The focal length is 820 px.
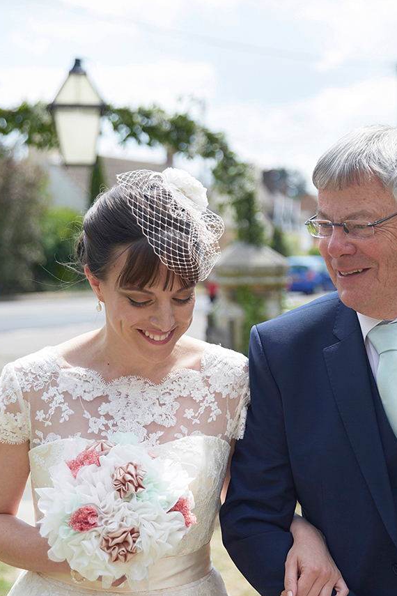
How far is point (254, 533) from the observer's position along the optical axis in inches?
82.8

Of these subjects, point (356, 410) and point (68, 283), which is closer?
point (356, 410)

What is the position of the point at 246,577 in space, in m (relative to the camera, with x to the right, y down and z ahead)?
(0.13, 0.75, 2.17)

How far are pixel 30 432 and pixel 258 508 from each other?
68 centimetres

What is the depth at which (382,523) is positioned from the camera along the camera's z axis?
202 centimetres

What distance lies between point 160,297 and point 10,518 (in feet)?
2.45

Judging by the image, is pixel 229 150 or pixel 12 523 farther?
pixel 229 150

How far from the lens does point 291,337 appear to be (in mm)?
2272

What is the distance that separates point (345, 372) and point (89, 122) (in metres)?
5.17

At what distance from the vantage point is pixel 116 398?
236 centimetres

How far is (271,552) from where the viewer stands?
2.06 meters

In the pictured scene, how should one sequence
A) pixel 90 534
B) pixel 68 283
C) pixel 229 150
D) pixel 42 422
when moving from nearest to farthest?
pixel 90 534
pixel 42 422
pixel 68 283
pixel 229 150

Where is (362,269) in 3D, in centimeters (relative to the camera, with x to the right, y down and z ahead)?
(42, -7, 211)

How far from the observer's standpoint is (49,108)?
703cm

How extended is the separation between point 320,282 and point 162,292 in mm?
31645

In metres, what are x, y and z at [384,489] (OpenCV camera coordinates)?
(0.47, 0.48, 2.02)

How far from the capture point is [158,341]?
226 centimetres

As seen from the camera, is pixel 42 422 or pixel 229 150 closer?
pixel 42 422

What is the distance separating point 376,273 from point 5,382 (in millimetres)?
1070

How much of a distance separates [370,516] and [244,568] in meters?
0.37

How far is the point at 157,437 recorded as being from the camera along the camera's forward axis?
230 centimetres

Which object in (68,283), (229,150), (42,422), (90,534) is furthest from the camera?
(229,150)

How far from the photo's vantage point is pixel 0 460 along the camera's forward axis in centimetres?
232
